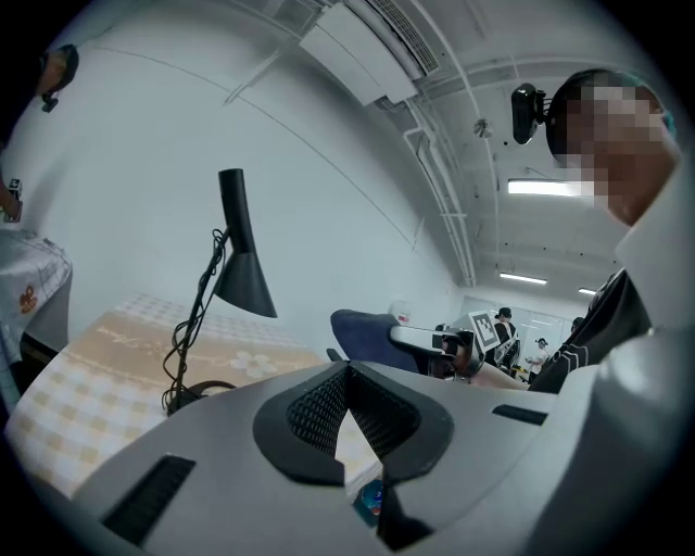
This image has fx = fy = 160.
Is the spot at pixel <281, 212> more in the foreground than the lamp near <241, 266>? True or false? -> False.
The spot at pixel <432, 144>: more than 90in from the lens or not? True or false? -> False.
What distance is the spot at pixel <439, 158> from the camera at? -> From the lens, the spot at pixel <439, 158> is about 1.348m away.
